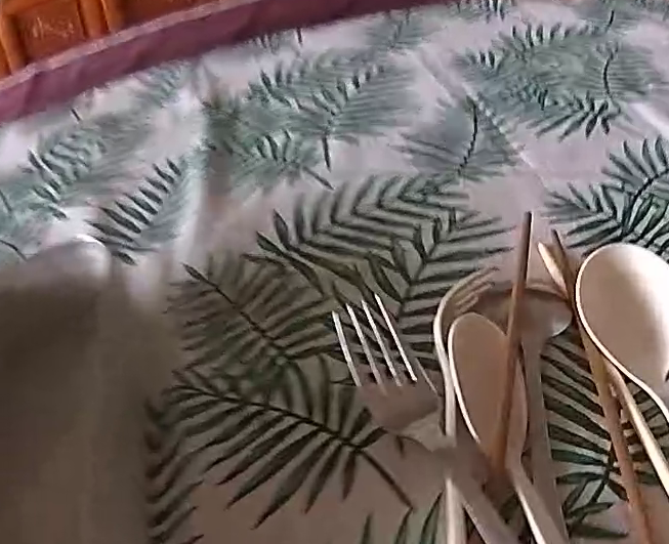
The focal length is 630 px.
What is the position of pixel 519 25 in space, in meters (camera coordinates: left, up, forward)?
(-0.156, 0.234, 0.536)

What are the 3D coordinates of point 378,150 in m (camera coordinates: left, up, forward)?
(-0.026, 0.078, 0.400)

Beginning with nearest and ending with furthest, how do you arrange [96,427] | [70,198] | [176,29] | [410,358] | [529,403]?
1. [96,427]
2. [529,403]
3. [410,358]
4. [70,198]
5. [176,29]

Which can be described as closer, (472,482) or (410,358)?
(472,482)

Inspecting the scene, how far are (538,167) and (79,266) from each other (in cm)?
26.1

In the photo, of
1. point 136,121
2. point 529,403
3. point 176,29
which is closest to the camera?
point 529,403

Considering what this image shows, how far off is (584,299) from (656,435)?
0.216ft

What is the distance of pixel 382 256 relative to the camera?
322 mm

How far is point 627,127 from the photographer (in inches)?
15.34

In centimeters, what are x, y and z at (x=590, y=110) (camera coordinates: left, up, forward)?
(-17.2, 12.0, 40.9)

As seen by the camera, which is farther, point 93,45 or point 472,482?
point 93,45

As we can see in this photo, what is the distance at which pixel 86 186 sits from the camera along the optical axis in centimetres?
43.9

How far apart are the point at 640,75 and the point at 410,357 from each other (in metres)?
0.33

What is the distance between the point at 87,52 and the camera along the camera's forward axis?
1054 mm

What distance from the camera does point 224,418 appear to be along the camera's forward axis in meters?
0.27

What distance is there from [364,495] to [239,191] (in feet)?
0.73

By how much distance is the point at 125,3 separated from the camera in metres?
1.11

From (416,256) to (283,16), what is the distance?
0.76m

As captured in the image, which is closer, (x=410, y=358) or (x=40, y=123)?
(x=410, y=358)

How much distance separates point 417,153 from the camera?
1.282ft

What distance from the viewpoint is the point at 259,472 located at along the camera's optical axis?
9.56 inches

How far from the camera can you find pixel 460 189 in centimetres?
35.6

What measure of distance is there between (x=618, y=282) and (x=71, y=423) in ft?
0.86
